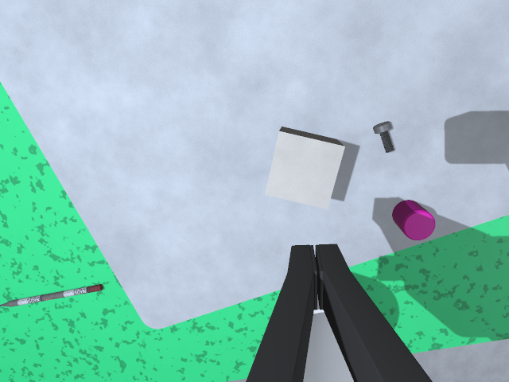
- What's the camera depth reading for the point at [322, 90]? A rough figure will do.
- 275 mm
- How far would I have to move to get from the block near [304, 167] to the pen near [53, 295] in a straight line? A rough figure will do.
- 317 mm
- What's the distance to the bolt near [384, 134] from the camera position? A rough figure will do.
- 268 mm
- Is the separation between the block near [304, 167] and the camera under 100 mm? Answer yes or no.
- No
- Estimate depth: the pen near [53, 295]. A rough figure will do.
- 365 mm
- Say the depth of the point at [478, 156]. A rough figure will do.
- 272 mm
- What's the spatial distance between the bolt near [384, 134] and the point at [421, 94]? A rough figure will do.
- 48 mm
